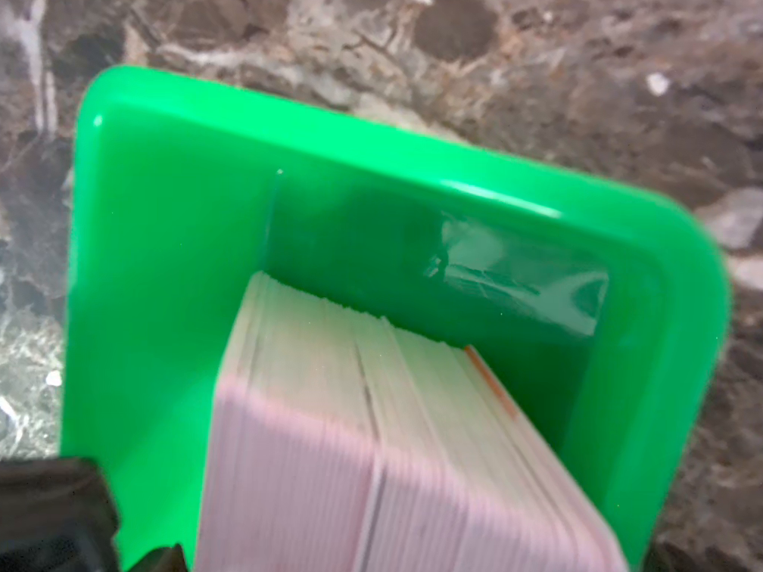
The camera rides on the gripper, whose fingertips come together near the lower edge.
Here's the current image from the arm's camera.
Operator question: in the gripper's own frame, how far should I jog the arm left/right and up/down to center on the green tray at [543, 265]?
1.0 inches to the right, 1.9 inches up
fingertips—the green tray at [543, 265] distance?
roughly 2.3 inches
